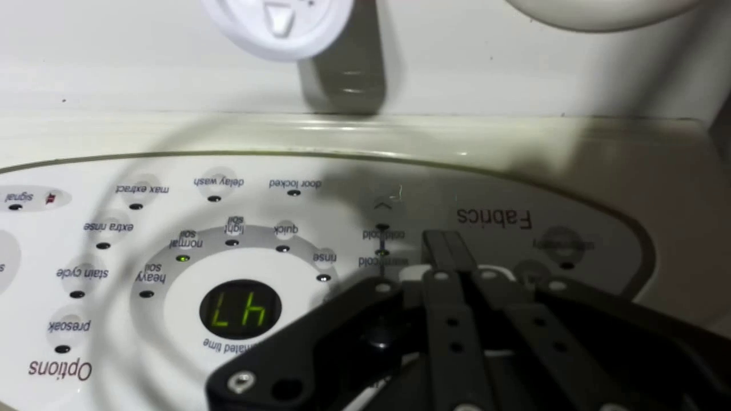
Question: Which object, the surface at [146, 342] or the surface at [315, 101], has more distance to the camera?
Answer: The surface at [315, 101], I'd say.

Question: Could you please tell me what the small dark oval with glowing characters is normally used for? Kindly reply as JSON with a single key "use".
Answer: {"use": "showing information such as the estimated time or a status code"}

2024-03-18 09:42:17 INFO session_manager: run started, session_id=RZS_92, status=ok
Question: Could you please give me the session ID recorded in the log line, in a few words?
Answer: RZS_92

Question: what depth is the dark display located at [240, 308] at
In inches, please. Round it.
Answer: It's roughly 7in from the lens.

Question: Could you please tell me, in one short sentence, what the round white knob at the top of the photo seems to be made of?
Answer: It seems to be made of plastic.

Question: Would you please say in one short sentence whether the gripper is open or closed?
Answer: The gripper's black fingers appear to be closed or nearly closed.

Question: Depth reading at the console located at [399, 188] (inches)? Round it.
Answer: Around 8in.

